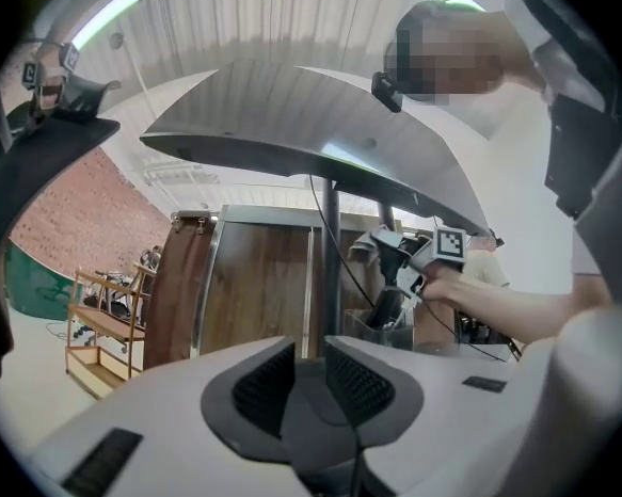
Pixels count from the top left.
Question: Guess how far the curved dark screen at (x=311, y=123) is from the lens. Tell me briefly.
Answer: It's about 14.6 in away.

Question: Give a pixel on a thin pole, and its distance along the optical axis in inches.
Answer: (x=332, y=271), 15.7 in

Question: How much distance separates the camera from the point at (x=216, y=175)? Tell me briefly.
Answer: About 106.2 in from the camera.

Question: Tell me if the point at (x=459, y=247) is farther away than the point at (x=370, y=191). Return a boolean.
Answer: false

